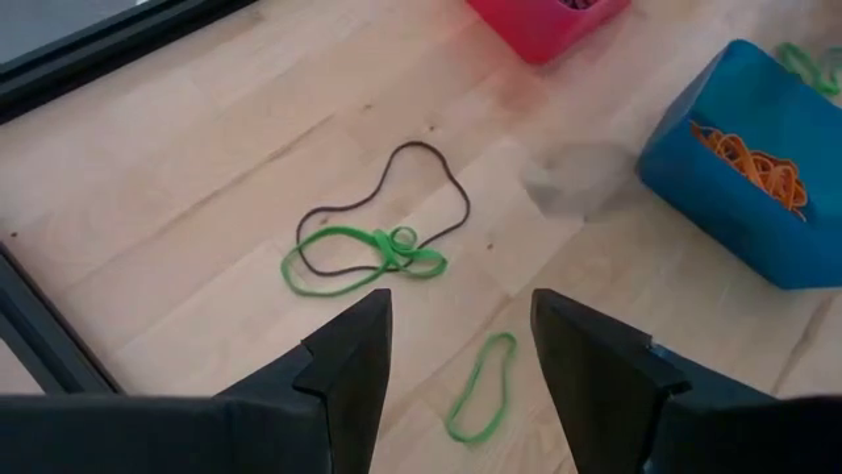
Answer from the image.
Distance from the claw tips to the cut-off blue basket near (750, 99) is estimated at forty centimetres.
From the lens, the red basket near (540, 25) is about thirty-three centimetres away.
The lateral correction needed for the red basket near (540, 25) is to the right.
